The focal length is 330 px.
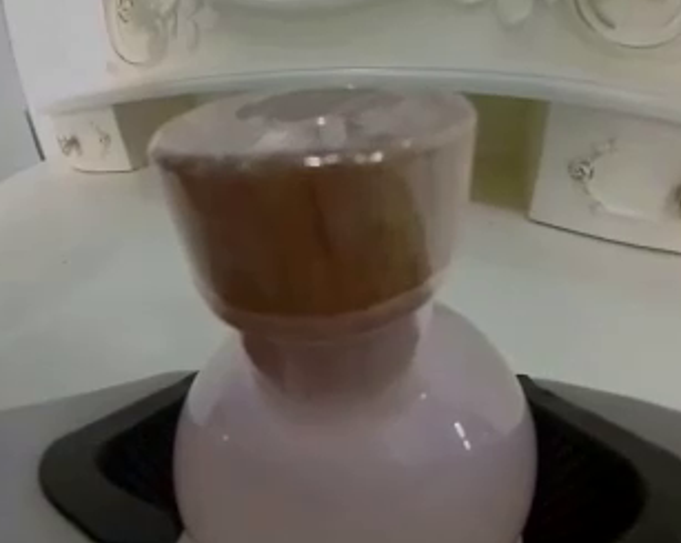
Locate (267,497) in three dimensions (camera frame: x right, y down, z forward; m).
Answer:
(-0.018, 0.056, 0.076)

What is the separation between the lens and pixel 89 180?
323 millimetres

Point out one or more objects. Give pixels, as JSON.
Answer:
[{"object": "small container", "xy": [351, 468]}, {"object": "brown cork stopper", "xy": [309, 227]}]

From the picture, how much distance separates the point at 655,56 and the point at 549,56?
3.37 inches

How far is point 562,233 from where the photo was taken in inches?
6.99

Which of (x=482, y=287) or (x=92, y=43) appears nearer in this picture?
(x=482, y=287)

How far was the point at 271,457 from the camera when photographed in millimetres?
80

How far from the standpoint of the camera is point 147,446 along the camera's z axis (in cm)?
7.6

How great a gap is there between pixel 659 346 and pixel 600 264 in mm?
56

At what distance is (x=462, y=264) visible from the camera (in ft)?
0.580

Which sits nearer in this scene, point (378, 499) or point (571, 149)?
point (378, 499)

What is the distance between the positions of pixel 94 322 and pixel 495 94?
249 mm

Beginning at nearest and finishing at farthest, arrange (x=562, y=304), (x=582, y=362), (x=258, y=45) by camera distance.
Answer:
1. (x=582, y=362)
2. (x=562, y=304)
3. (x=258, y=45)

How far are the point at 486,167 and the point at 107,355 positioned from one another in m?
0.281

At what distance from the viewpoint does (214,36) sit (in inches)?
11.88

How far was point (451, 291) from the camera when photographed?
0.166m

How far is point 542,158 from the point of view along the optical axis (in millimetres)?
163

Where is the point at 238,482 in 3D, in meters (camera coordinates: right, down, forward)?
(-0.025, 0.053, 0.078)
